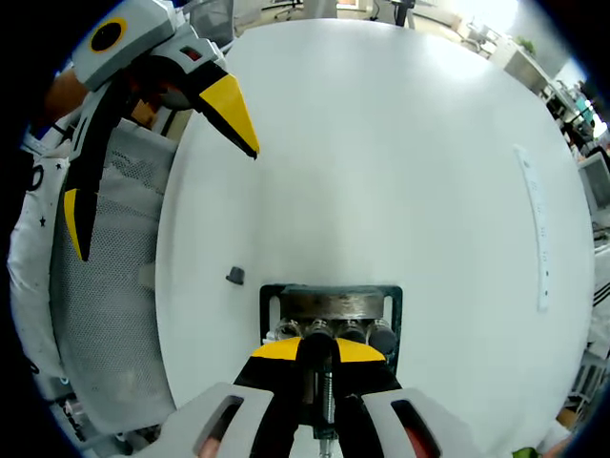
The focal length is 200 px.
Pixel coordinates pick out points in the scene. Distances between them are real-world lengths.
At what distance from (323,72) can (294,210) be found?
23.9cm

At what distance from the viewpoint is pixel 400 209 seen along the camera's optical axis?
195 millimetres

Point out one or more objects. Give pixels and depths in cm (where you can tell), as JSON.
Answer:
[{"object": "vise", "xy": [273, 298], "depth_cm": 18.7}, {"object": "vials", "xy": [335, 333]}]

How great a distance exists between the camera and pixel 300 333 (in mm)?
137

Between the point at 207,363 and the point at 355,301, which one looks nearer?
the point at 355,301

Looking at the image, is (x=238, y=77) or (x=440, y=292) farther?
(x=238, y=77)

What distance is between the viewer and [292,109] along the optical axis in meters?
0.224

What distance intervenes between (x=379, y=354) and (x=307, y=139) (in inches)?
8.72

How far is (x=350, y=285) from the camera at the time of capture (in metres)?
0.183

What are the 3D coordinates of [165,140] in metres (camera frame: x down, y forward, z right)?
(-0.155, 0.216, -0.227)

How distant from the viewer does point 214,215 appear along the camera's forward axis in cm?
20.7

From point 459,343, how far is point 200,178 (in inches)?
14.64

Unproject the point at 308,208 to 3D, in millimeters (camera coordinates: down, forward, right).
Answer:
(-35, 201, -6)

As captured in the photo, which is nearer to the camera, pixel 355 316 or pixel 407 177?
pixel 355 316

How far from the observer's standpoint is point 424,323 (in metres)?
0.176

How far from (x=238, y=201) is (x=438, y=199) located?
22.4 centimetres

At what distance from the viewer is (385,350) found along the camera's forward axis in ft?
0.381

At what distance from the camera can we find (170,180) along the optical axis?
221 millimetres
